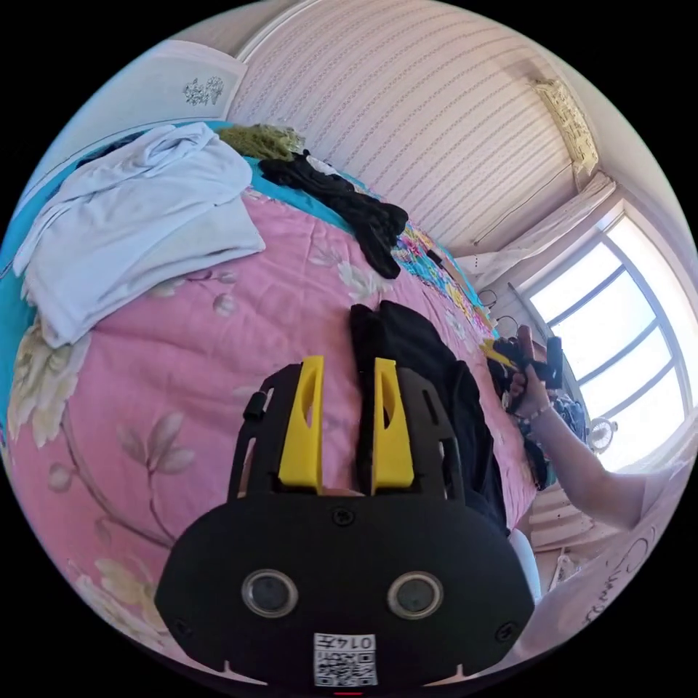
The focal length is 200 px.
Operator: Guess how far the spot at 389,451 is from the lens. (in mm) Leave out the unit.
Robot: 69
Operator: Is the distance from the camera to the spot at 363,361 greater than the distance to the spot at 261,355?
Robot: Yes.
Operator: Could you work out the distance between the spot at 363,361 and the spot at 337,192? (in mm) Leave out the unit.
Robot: 538
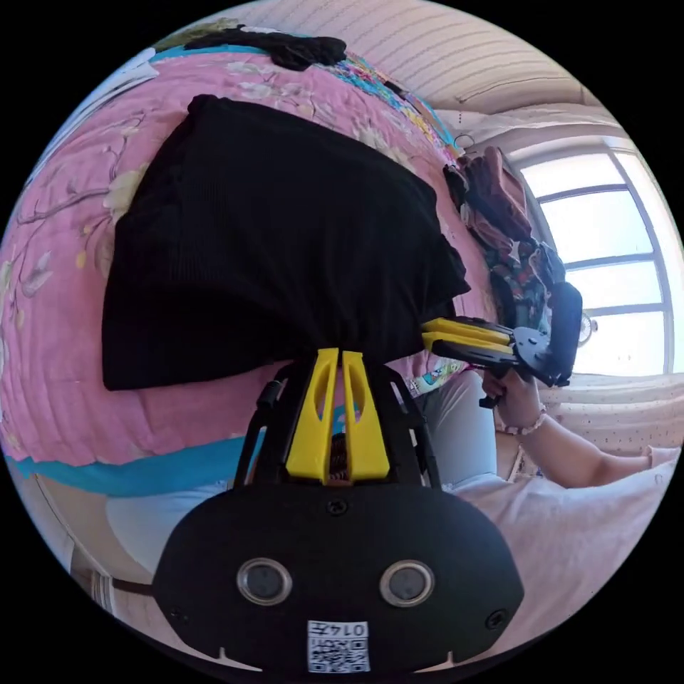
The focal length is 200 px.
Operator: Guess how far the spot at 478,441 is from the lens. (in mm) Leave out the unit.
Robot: 331
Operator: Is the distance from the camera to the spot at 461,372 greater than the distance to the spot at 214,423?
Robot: Yes.
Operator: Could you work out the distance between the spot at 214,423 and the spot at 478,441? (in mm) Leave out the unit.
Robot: 449
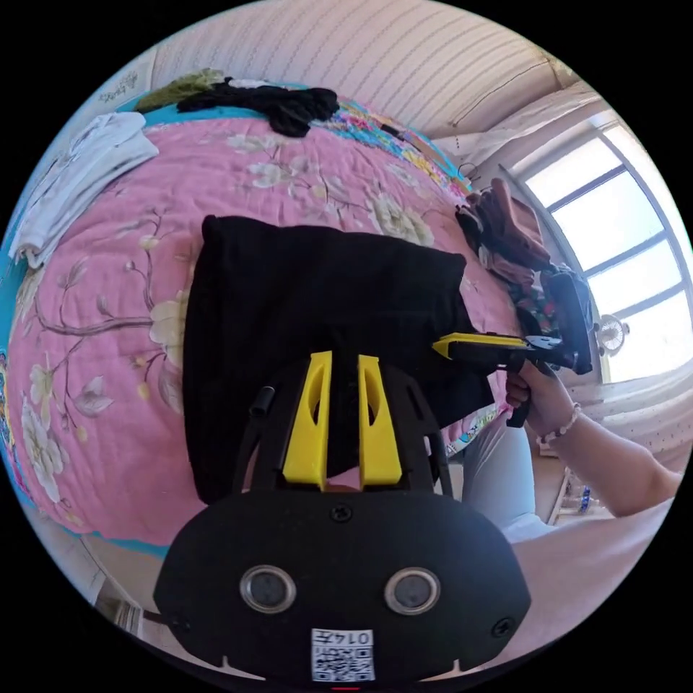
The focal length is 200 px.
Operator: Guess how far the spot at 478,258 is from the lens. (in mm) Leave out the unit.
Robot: 466
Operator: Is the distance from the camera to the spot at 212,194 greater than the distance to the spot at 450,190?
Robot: No.
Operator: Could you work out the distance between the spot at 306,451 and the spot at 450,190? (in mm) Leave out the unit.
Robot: 989
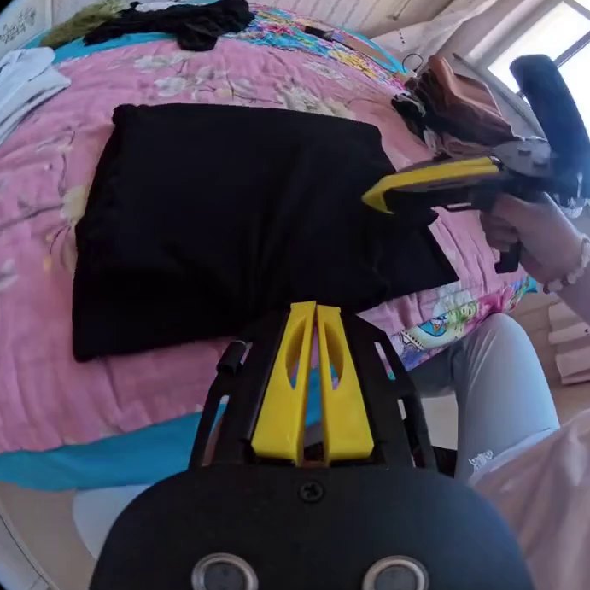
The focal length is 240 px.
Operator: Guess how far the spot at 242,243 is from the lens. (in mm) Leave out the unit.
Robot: 204
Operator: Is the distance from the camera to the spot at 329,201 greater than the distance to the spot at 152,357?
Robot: Yes.
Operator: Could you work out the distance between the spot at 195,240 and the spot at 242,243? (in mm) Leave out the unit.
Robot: 41
